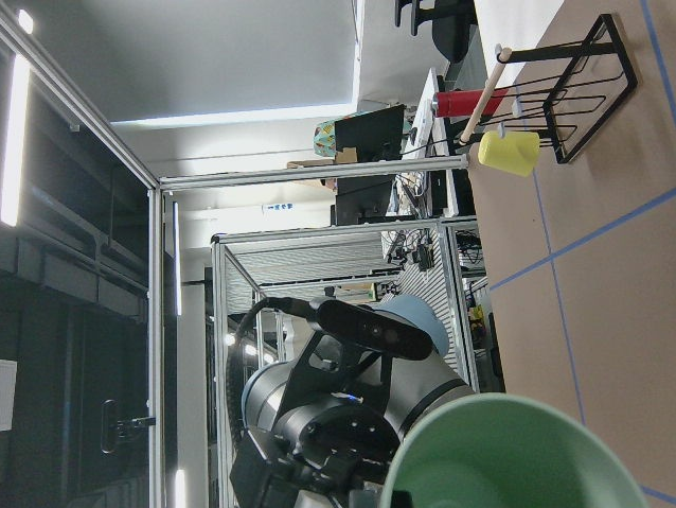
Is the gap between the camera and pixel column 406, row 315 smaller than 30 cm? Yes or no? no
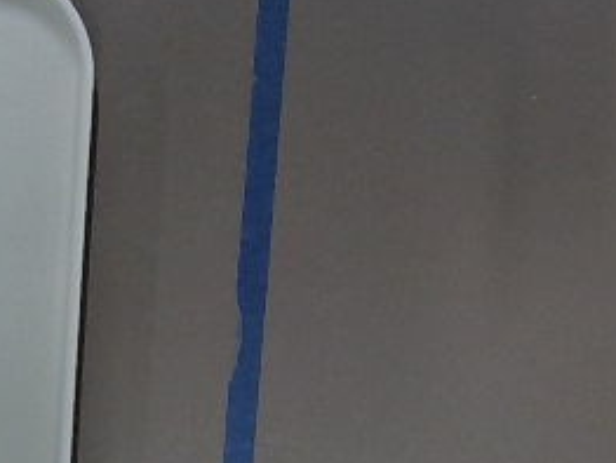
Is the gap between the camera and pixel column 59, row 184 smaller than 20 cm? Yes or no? no
